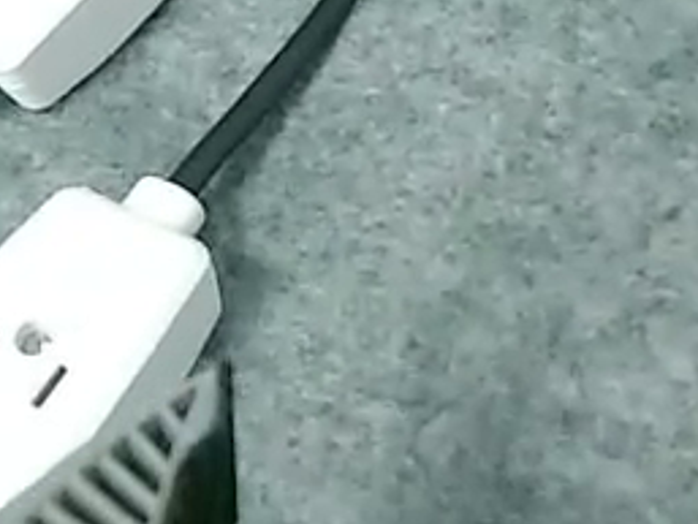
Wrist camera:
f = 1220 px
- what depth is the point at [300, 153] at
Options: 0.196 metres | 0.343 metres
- 0.196 metres
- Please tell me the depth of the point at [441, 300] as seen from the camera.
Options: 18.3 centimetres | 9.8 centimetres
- 18.3 centimetres
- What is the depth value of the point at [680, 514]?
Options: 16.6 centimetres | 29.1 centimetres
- 16.6 centimetres
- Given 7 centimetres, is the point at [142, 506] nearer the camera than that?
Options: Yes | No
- No
